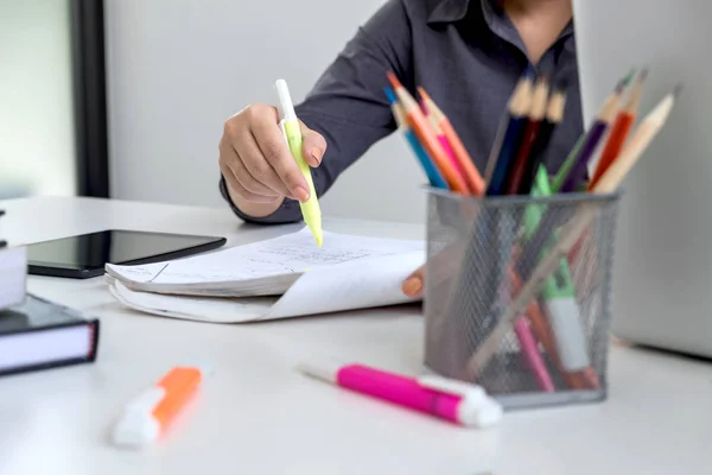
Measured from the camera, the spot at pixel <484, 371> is 62.7 centimetres away.
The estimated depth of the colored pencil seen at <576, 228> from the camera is 62.1 centimetres.
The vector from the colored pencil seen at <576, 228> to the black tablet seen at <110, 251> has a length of 50.9 centimetres.
